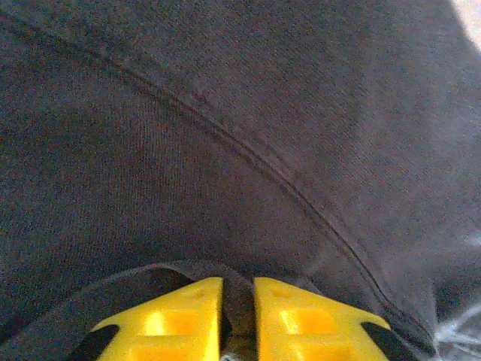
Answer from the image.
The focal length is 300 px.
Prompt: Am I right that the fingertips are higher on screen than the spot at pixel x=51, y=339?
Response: yes

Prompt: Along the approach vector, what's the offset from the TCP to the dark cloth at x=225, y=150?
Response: 2.5 centimeters

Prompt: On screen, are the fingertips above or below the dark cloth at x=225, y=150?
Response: below

